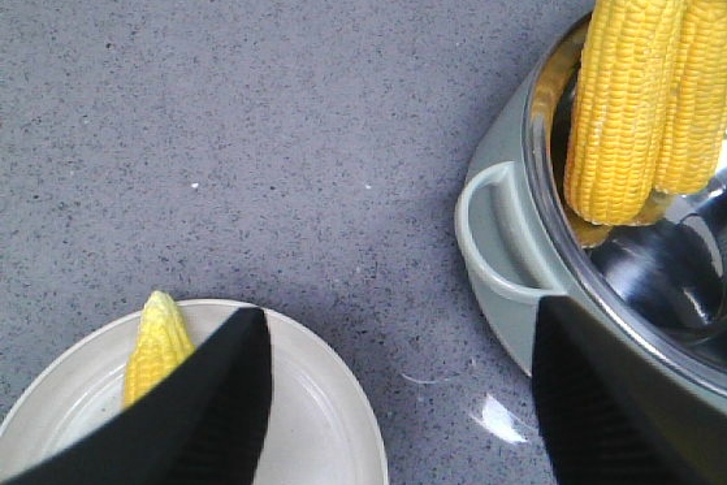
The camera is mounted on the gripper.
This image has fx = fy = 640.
<question>If the corn were pushed sideways toward the image's nearest edge, would it go right or left?</question>
<answer>right</answer>
<question>From the wrist camera's view, on which side of the gripper, right or left, could another object sit without sharing the corn's side?</question>
<answer>left</answer>
